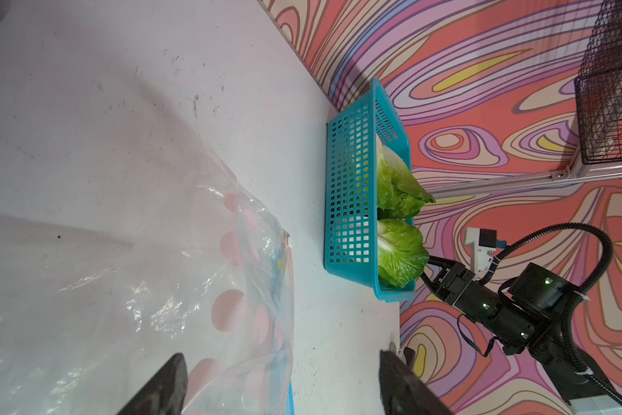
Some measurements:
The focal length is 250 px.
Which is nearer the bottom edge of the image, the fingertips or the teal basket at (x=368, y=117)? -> The fingertips are nearer the bottom of the image than the teal basket at (x=368, y=117).
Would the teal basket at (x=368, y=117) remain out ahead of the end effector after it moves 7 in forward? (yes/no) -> yes
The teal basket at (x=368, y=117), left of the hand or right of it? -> The answer is right.
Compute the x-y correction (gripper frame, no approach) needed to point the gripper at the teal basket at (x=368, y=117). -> Go 5.7 in right and 1.7 in up.
